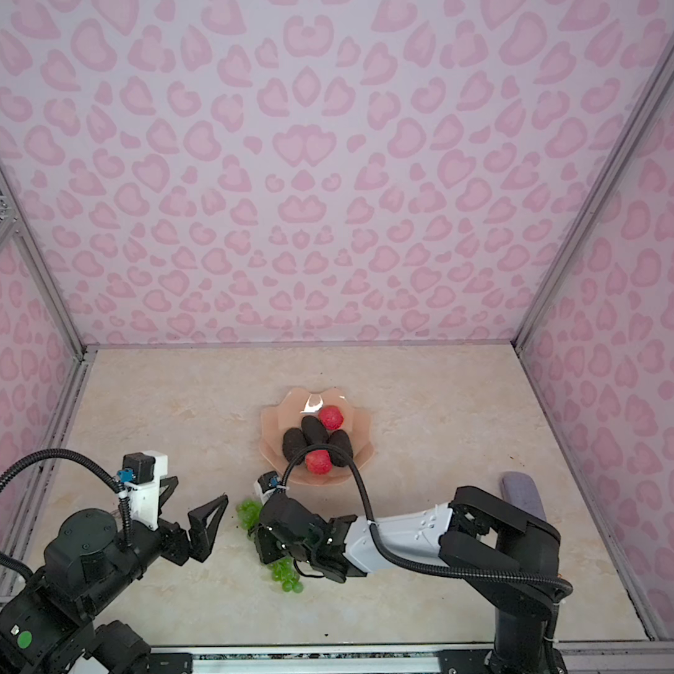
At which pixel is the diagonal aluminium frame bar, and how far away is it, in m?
(0, 219), 0.921 m
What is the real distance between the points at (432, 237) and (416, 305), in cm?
19.6
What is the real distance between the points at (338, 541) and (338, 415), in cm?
38.8
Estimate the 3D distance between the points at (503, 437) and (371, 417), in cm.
29.8
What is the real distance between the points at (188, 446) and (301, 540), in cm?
43.1
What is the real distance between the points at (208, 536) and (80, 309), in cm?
80.7
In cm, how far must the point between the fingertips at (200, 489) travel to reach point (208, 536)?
7.9
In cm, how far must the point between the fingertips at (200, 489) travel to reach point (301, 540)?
17.0
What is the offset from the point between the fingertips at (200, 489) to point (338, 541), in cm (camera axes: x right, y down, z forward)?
19.8, 7.5, -0.2
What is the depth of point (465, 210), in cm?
98.7
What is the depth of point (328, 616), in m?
0.811
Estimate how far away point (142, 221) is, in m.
1.003
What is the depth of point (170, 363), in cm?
120.7
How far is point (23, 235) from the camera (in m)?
0.985
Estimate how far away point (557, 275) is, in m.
1.075
